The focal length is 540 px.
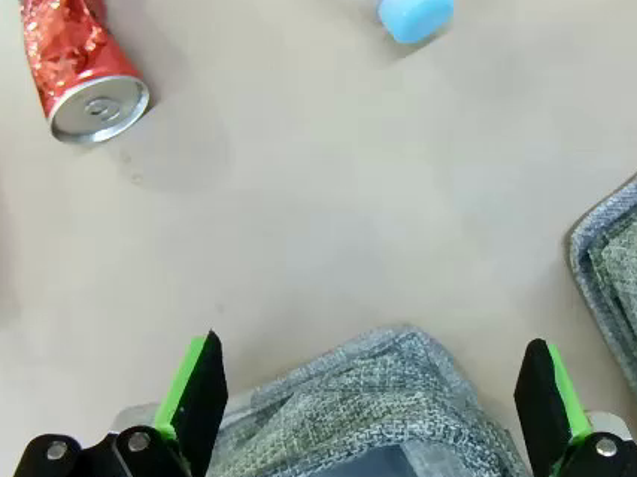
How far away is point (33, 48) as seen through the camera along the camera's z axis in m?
0.23

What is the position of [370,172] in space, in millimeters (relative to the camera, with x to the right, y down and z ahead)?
(24, -30, 245)

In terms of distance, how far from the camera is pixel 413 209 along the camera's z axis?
0.791 ft

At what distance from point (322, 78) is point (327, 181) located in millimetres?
51

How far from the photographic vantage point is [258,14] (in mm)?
262

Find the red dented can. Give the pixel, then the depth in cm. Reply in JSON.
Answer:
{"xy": [73, 36], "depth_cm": 22.4}

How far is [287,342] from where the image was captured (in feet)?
0.80

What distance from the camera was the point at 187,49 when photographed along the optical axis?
26.6 centimetres

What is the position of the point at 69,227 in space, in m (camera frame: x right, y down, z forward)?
(-0.133, -0.005, 0.267)

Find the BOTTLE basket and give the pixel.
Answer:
[336, 425]

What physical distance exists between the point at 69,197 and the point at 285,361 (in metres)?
0.14

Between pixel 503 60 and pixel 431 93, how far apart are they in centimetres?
4.0

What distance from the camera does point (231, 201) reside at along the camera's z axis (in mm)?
254

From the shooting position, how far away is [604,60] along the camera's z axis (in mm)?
233

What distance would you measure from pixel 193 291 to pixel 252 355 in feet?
0.14

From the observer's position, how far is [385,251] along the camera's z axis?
24.1cm
